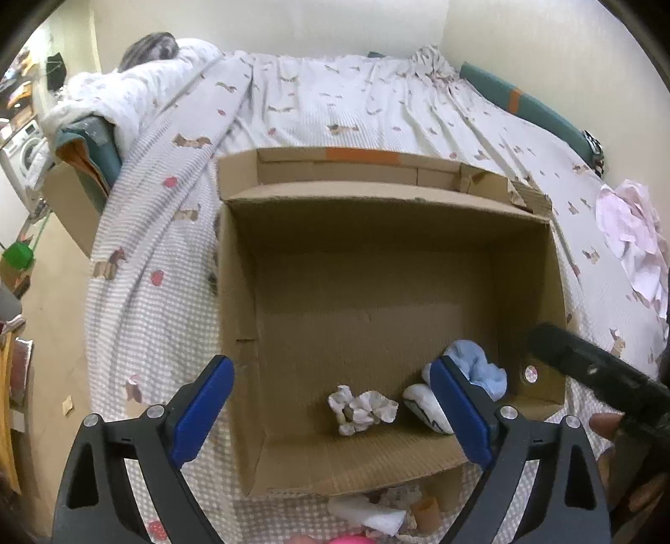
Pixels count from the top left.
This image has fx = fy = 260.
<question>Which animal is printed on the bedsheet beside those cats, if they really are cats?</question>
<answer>Dogs</answer>
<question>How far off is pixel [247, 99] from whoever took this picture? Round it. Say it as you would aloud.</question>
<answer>Sixty-two centimetres.</answer>
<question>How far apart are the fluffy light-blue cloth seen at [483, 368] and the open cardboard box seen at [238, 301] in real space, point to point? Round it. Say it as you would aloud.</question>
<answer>Twenty-three centimetres.</answer>
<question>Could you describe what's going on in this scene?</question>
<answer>An open container with a few small crumpled items inside sits on a bed covered with a patterned sheet. Black gripper jaws with blue pads reach in from the bottom of the view, and part of a hand shows at the right. More household things are visible on the floor and in the background at the left.</answer>
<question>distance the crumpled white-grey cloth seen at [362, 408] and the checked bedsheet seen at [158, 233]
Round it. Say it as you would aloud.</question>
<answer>Thirty-five centimetres.</answer>
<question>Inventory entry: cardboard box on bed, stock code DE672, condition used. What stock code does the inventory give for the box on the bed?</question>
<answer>The inventory lists its stock code as DE672.</answer>
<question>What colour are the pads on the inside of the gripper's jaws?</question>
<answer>Dark blue</answer>
